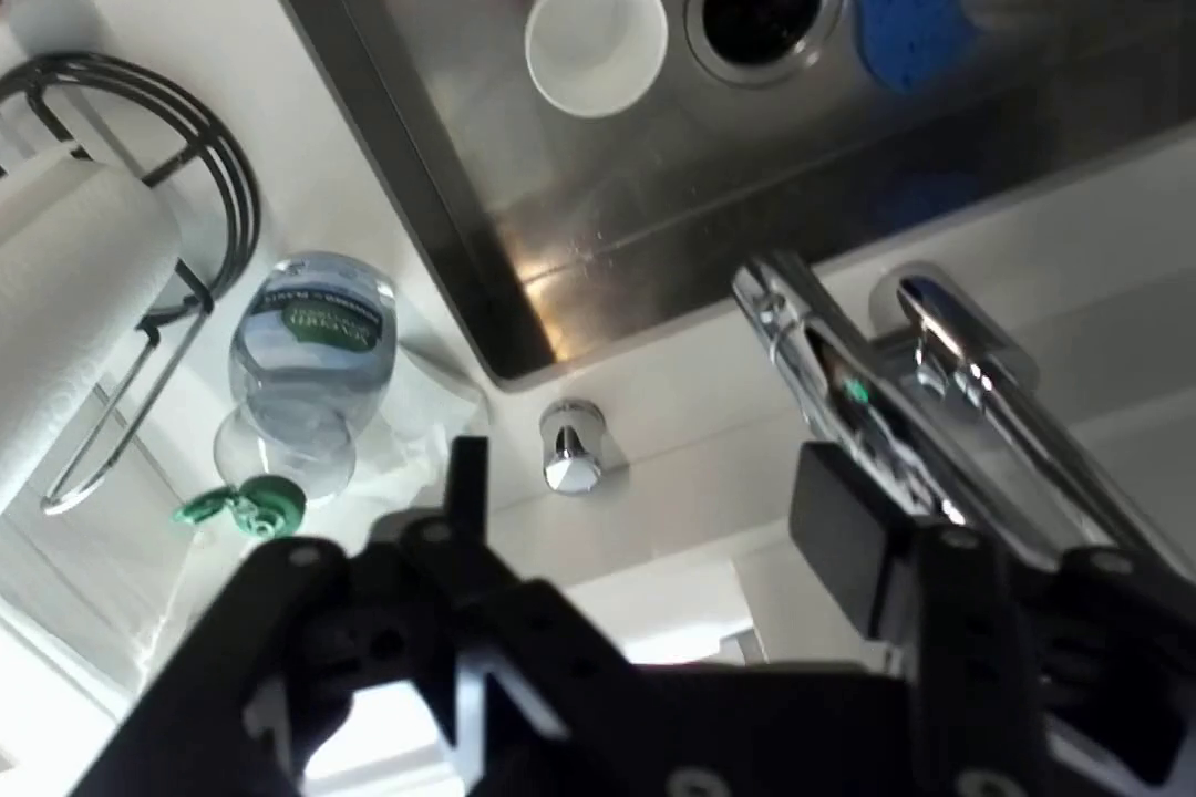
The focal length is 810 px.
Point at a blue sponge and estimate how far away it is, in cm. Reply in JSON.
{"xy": [893, 48], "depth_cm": 59.4}
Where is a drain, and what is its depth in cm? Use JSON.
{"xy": [755, 37], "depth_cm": 61.1}
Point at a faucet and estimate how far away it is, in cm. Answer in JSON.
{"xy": [952, 350], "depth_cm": 47.5}
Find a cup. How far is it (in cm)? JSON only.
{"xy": [598, 40], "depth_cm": 58.8}
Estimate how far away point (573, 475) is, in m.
0.560
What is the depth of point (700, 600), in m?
0.565
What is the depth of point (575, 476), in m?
0.560
